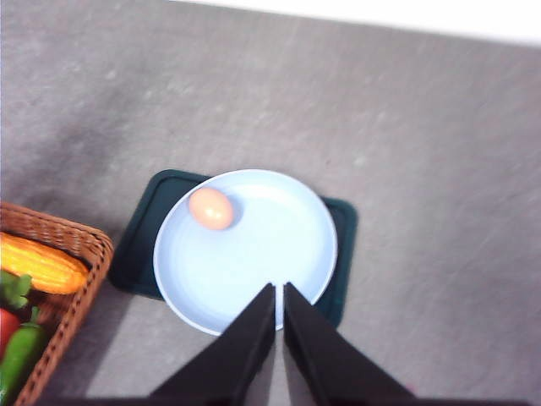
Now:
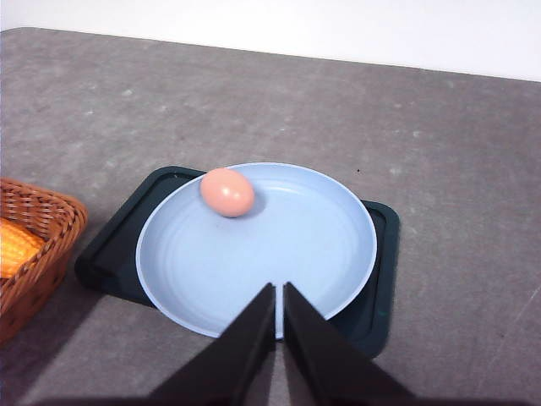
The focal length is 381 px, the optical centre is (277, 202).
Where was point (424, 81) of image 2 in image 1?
[396, 45]
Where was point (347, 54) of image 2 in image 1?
[323, 11]
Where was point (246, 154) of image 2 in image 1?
[230, 148]
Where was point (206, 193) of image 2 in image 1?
[201, 209]
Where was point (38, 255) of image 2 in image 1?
[85, 286]
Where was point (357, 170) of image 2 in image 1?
[327, 162]
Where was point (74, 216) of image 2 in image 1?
[103, 248]
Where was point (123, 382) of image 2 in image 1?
[161, 361]
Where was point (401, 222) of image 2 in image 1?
[359, 216]
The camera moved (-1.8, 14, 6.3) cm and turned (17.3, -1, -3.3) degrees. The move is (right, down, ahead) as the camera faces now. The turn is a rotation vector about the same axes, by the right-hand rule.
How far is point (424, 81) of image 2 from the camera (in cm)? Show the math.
Match in image 1: (396, 45)
Lens distortion: small
Corrected for the turn = (396, 45) rotated by (-17.3, 1, 3.3) degrees = (400, 174)
Disparity in y = 174 - 81 = 93 px
Pixels from centre = 174 - 202 = -28 px
Depth = (focal length * move down - pixels from centre * move ahead) / disparity = (381 * 14 - (-28) * 6.3) / 93 = (5334 - (-176.4)) / 93 = 5510.4 / 93 = 59.3 cm
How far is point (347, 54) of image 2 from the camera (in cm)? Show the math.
Match in image 1: (323, 11)
Lens distortion: small
Corrected for the turn = (323, 11) rotated by (-17.3, 1, 3.3) degrees = (332, 142)
Disparity in y = 142 - 54 = 88 px
Pixels from centre = 142 - 202 = -60 px
Depth = (focal length * move down - pixels from centre * move ahead) / disparity = (381 * 14 - (-60) * 6.3) / 88 = (5334 - (-378)) / 88 = 5712 / 88 = 64.9 cm
